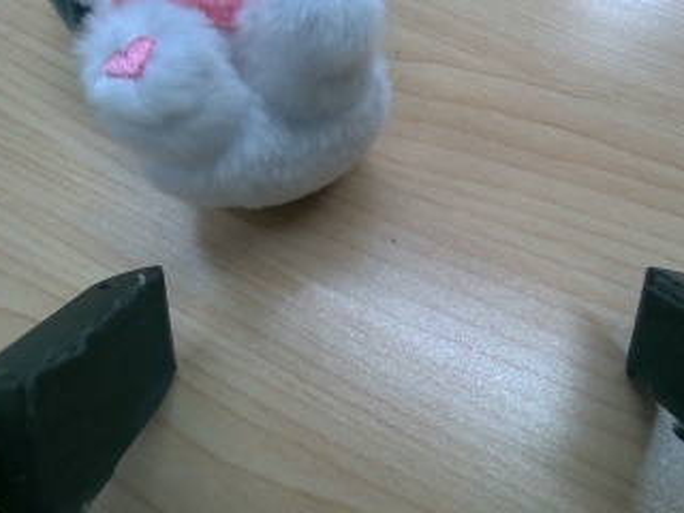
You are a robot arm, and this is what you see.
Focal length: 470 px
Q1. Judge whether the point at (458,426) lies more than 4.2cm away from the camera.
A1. Yes

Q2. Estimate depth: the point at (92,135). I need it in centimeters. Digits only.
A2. 12.8

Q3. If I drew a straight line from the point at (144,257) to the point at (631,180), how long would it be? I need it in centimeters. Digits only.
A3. 12.3

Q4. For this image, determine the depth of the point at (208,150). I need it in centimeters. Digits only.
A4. 8.0

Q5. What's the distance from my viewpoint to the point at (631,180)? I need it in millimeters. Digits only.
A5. 116

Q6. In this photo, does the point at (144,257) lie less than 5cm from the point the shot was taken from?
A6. No

